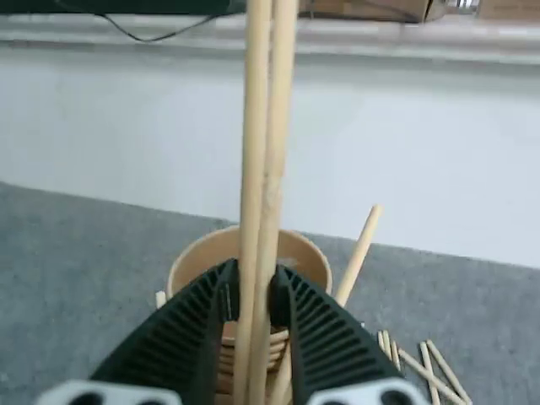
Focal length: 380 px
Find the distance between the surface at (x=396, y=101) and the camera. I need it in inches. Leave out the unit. 15.9
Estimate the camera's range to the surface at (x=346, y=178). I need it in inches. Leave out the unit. 18.2
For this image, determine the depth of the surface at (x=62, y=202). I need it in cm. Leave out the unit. 61.2
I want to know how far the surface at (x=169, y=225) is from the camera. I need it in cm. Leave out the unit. 55.3
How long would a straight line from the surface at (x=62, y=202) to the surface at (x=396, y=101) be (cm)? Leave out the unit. 52.6
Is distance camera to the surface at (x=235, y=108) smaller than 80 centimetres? Yes
